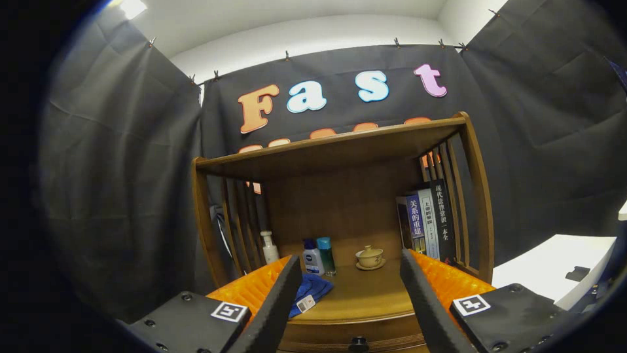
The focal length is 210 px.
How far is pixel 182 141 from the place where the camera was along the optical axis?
1.19 meters

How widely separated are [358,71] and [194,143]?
1303 mm

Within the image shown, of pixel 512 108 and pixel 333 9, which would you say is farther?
pixel 333 9

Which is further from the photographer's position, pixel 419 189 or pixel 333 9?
pixel 333 9

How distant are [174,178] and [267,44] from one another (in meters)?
1.57

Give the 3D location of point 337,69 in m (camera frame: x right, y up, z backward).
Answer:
(0.146, 0.903, -1.388)

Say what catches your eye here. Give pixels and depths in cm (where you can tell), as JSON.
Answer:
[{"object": "countertop", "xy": [363, 298], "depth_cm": 42.1}, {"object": "white pump bottle", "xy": [268, 247], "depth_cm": 63.7}, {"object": "drawer", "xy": [353, 333]}, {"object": "saucer", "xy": [374, 268], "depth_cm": 58.6}, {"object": "blue cloth", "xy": [312, 291], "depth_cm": 42.9}]

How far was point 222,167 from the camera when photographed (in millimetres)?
475

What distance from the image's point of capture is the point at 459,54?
3.904ft

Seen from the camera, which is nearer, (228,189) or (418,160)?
(228,189)

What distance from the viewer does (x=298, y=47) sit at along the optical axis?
1.59 m

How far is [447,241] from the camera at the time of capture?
45.7 cm

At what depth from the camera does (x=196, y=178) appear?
1.450ft

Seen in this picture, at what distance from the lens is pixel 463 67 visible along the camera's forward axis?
116.0 centimetres

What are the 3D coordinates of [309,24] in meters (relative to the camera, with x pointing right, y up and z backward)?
(-0.129, 1.755, -1.657)

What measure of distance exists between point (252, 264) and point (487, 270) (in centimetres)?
59.3

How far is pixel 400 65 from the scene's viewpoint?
130.0 centimetres

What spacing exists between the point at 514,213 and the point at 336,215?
1183 millimetres
